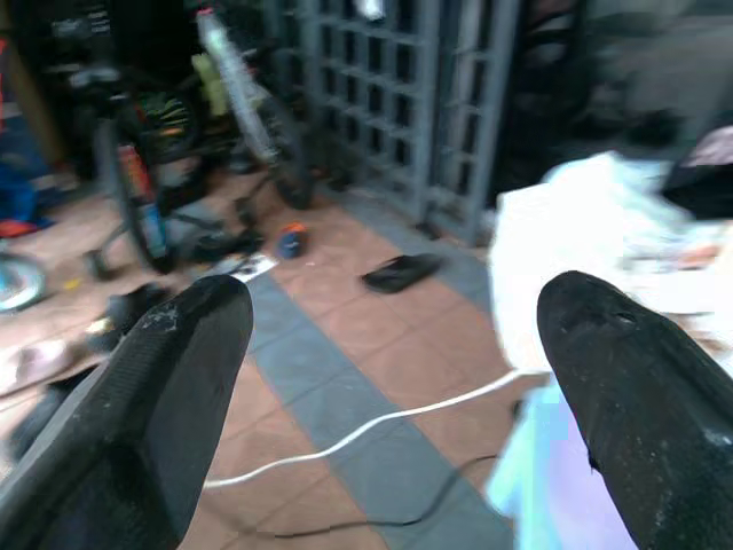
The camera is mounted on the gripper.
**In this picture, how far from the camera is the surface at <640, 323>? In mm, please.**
73 mm

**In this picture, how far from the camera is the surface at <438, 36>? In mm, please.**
1117 mm

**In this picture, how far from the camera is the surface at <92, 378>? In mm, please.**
63 mm

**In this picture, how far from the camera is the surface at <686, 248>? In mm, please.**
358 mm

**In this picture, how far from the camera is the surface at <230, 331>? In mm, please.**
90 mm

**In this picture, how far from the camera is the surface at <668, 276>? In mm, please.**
356 mm

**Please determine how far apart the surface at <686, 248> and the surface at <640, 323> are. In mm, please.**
351 mm

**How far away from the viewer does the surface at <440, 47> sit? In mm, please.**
1139 mm

